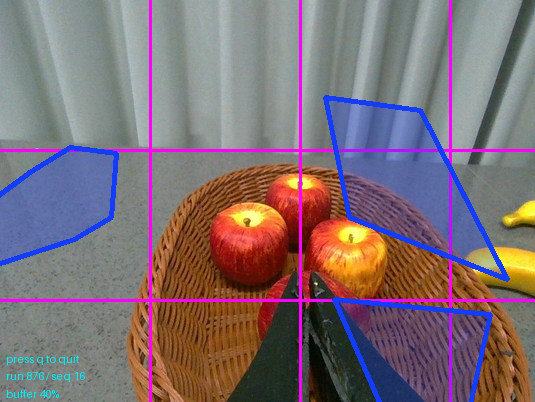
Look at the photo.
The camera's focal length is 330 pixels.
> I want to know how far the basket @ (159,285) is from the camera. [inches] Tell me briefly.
The camera is separated from the basket @ (159,285) by 9.0in.
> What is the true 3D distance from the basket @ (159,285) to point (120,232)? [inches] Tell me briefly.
The actual distance between the basket @ (159,285) and point (120,232) is close to 7.8in.
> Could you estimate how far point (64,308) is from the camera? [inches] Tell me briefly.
The camera is separated from point (64,308) by 11.5in.
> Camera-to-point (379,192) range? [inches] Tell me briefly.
The z-distance from the camera to point (379,192) is 14.4in.
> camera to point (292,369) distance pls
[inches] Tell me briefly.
Measured from the camera, point (292,369) is 2.4in away.
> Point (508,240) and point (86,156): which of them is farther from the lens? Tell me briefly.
Of point (508,240) and point (86,156), the one with the larger depth is point (86,156).
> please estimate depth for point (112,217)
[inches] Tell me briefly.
Along the camera's viewing axis, point (112,217) is 16.7in out.
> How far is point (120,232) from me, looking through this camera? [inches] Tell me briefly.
From where the picture was taken, point (120,232) is about 15.6in away.
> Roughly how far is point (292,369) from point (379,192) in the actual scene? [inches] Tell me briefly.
As the crow flies, point (292,369) to point (379,192) is 13.0in.
